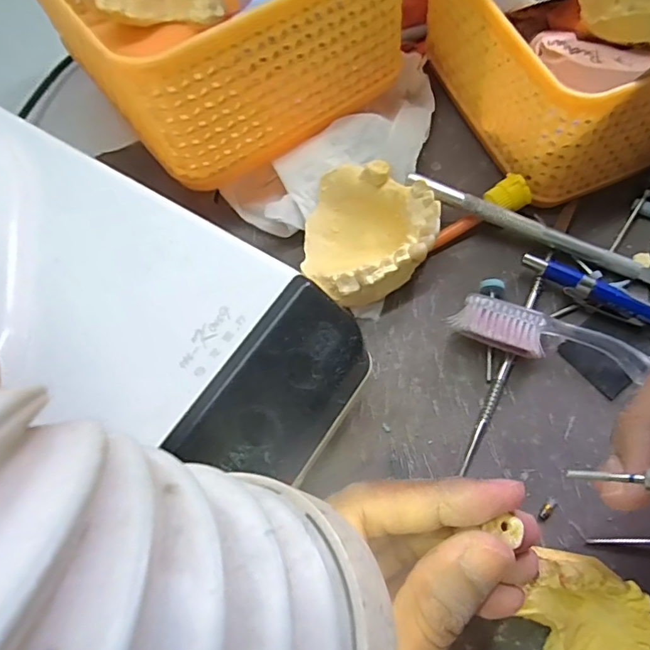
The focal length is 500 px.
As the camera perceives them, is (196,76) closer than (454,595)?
No

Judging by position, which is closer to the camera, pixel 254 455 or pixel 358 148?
pixel 254 455

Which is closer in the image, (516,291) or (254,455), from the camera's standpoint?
(254,455)

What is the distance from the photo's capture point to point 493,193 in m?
0.235

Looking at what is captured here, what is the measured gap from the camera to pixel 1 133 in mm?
205

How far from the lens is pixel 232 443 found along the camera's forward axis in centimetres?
15.3

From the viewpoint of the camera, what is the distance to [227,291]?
0.167m

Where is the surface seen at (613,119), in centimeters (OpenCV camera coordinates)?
(11.9, -8.3, 20.0)

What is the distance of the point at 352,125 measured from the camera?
0.252m

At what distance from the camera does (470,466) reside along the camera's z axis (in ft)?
0.637

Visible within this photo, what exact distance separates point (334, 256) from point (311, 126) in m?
0.063

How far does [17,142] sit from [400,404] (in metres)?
0.167

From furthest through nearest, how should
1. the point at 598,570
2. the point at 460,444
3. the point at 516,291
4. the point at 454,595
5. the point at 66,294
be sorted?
the point at 516,291, the point at 460,444, the point at 66,294, the point at 598,570, the point at 454,595

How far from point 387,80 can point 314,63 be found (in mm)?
49

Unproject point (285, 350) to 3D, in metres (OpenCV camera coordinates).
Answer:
(-0.011, 0.009, 0.160)

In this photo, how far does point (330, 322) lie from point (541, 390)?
0.335ft

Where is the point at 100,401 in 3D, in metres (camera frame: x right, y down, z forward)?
(-0.063, 0.023, 0.156)

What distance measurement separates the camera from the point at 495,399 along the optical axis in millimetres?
202

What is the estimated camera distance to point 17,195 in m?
0.193

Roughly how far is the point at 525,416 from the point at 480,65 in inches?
6.43

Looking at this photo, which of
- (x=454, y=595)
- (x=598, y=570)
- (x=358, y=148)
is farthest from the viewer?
(x=358, y=148)

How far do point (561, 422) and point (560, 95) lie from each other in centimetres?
12.9

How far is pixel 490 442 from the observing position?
197mm
